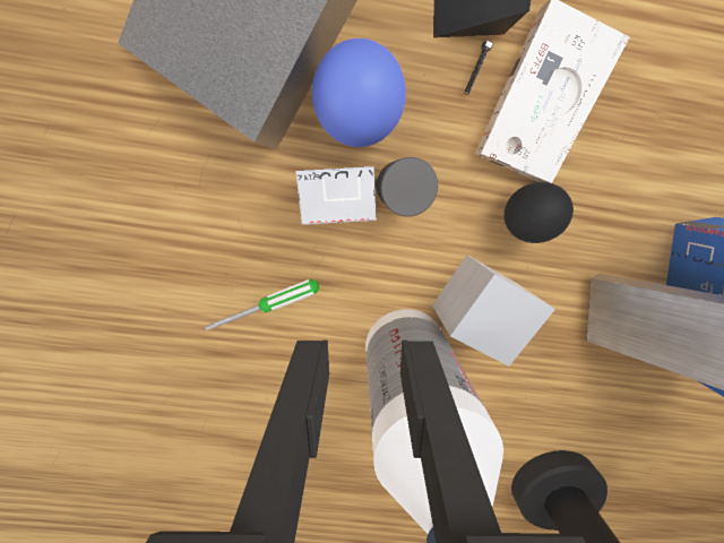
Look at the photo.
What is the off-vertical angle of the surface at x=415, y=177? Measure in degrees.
90 degrees
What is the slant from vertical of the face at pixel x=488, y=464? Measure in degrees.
34 degrees
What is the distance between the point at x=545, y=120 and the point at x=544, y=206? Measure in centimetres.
6.2 cm
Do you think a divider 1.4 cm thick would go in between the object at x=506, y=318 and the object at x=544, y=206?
yes
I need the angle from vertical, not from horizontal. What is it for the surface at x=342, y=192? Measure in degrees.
90 degrees
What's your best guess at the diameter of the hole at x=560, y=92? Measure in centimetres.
2.9 cm
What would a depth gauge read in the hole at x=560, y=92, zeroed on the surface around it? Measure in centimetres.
0.4 cm
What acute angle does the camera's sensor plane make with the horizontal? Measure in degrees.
18 degrees
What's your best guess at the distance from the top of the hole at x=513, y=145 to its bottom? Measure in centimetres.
0.7 cm
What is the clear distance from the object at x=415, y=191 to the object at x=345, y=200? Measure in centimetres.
0.6 cm
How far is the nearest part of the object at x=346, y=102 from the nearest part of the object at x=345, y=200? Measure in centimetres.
1.3 cm
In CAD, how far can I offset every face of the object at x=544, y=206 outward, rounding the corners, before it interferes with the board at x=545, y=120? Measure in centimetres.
0.3 cm
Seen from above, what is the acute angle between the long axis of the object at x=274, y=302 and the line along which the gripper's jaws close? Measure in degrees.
22 degrees
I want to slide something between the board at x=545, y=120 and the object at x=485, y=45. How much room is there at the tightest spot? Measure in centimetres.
2.0 cm
